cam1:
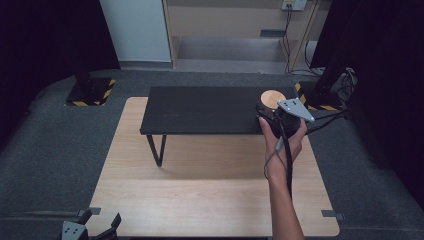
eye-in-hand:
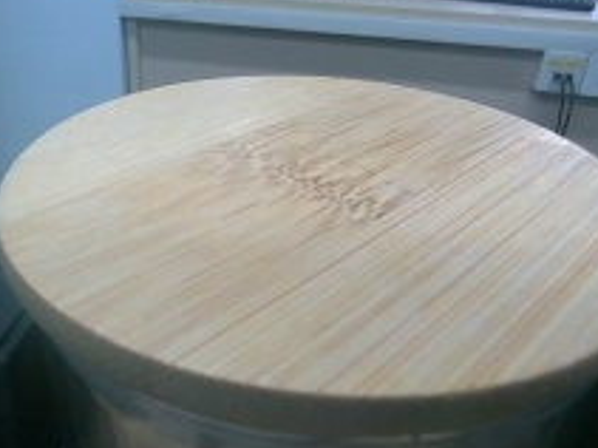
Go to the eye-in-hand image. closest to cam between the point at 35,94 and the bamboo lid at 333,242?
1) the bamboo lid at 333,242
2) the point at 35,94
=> 1
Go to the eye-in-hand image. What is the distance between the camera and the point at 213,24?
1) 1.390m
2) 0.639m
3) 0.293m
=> 1
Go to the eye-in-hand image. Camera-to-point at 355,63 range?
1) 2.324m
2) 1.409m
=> 2
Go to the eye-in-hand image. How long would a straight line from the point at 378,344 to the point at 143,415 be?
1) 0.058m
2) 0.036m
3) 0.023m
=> 3
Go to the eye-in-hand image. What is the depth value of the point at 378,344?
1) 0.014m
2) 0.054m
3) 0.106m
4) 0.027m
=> 2
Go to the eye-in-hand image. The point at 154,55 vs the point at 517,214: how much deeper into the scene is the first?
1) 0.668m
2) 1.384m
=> 2
